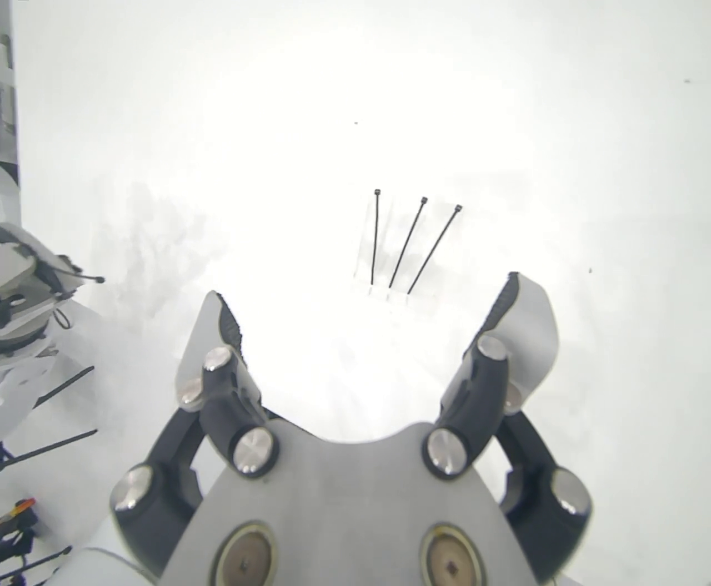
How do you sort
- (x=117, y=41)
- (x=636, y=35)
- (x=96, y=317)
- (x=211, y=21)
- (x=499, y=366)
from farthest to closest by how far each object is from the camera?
1. (x=96, y=317)
2. (x=117, y=41)
3. (x=211, y=21)
4. (x=636, y=35)
5. (x=499, y=366)

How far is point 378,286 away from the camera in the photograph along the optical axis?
0.262 metres

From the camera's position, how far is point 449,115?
21.8cm

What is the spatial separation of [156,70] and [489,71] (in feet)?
1.213

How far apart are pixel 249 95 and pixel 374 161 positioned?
0.161 meters

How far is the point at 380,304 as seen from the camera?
0.265 m

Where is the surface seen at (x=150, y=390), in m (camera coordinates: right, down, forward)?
(-1.326, 0.691, 1.555)

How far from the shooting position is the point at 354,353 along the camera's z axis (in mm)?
282

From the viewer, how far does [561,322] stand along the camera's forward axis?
0.726 ft

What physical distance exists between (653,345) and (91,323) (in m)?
2.394

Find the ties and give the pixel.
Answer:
[405, 247]

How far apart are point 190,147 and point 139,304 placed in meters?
0.247

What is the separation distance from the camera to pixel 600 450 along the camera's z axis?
22.8cm

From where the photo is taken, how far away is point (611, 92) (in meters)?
0.185

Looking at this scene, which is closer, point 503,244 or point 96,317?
point 503,244

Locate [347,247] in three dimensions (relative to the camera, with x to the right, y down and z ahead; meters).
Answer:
(-0.012, -0.036, 0.266)

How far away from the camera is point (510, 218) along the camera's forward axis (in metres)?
0.219

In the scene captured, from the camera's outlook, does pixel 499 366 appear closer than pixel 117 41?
Yes
